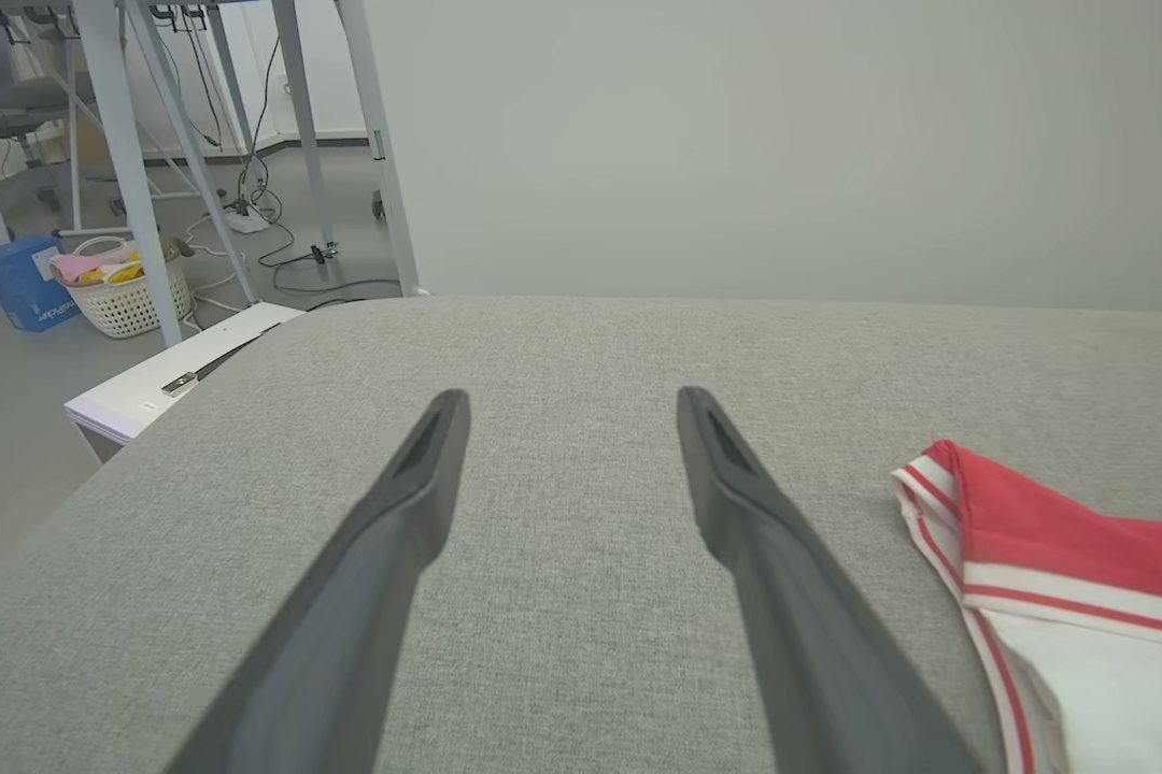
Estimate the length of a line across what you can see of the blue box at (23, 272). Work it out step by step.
Real size ~ 23.7 cm
Endpoints: (13, 241), (43, 330)
Size in the image = sqrt((43 - 13)**2 + (330 - 241)**2) = 94 px
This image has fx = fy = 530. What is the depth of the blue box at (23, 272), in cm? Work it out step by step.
Depth = focal length * real size / size in the image = 530 * 23.7 / 94 = 133.6 cm
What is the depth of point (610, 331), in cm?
39.0
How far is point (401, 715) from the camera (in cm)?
18.5
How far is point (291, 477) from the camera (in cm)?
28.5
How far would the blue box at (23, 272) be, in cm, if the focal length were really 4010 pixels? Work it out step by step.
Depth = focal length * real size / size in the image = 4010 * 23.7 / 94 = 1011.0 cm
